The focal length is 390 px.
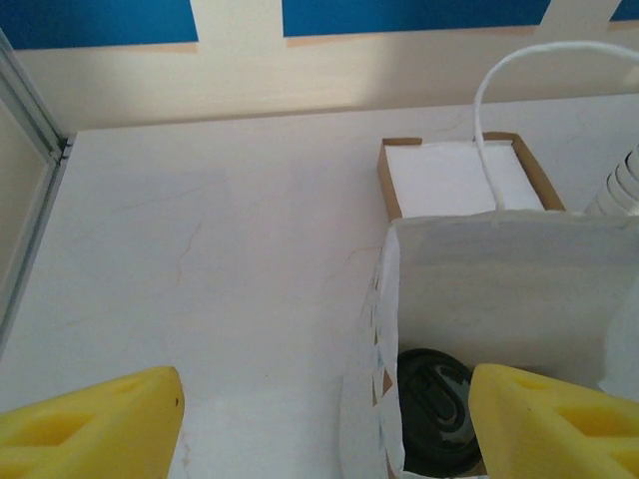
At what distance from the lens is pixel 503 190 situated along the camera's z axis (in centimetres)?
52.6

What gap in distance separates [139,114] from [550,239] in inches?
25.18

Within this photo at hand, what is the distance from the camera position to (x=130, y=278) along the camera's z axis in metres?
0.479

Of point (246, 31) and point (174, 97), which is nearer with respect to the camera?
point (246, 31)

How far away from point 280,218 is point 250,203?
51 mm

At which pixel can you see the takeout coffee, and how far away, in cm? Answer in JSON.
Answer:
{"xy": [434, 407], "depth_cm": 28.0}

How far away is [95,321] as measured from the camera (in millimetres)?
445

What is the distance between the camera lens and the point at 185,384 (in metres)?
0.407

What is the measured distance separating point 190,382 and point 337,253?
0.230 meters

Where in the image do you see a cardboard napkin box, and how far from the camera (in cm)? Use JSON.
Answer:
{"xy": [459, 180], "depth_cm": 53.4}

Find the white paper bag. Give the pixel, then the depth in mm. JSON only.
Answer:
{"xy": [499, 289], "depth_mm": 266}

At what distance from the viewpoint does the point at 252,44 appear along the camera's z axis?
58.6 centimetres

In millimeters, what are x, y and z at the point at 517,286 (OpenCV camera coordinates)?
(134, 32, 265)

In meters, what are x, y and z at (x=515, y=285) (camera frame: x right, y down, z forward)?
(0.132, 0.032, 0.264)

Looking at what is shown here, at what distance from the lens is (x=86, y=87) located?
1.960 ft

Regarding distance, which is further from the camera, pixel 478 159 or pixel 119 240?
pixel 478 159

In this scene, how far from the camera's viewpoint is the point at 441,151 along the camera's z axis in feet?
1.855

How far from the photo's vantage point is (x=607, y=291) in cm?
25.9

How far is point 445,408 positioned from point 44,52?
671 millimetres

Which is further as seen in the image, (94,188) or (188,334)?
(94,188)
